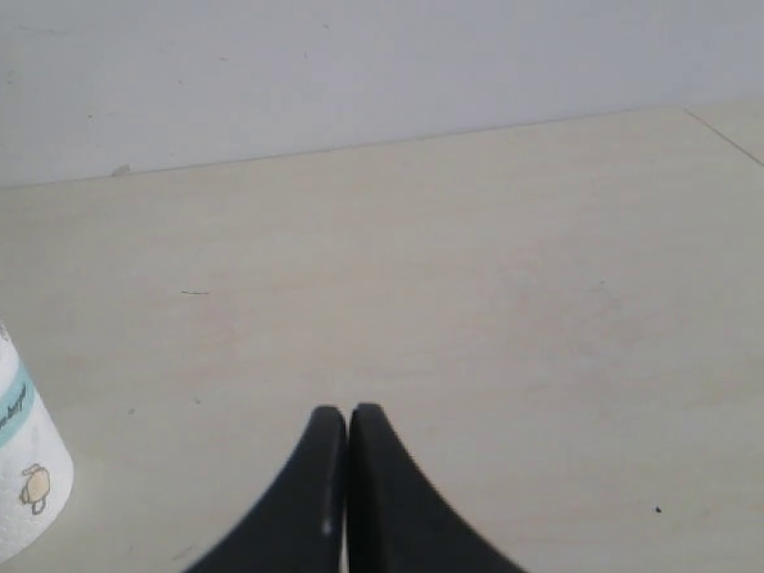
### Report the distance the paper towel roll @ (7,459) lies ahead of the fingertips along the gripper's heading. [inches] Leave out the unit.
5.8

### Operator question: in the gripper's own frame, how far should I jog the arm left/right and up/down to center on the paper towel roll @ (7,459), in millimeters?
156 left, 107 down

